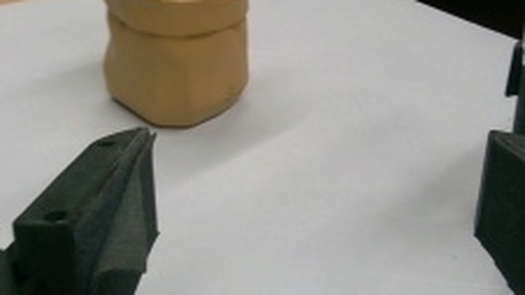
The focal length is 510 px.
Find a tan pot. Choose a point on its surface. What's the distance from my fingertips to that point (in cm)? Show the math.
Where the fingertips would meet: pixel (310, 173), depth ≈ 11.4 cm
Tan pot: pixel (175, 49), depth ≈ 25.7 cm
Forward = object depth − fingertip depth = 25.7 − 11.4 = 14.3 cm
Right of the fingertips ≈ -5.7 cm
Down from the fingertips ≈ -5.3 cm
Distance = √(forward² + right² + down²) = √(14.3² + (-5.7)² + (-5.3)²) = 16.3 cm
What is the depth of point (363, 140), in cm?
30.9
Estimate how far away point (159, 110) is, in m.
0.278
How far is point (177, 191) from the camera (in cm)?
24.8
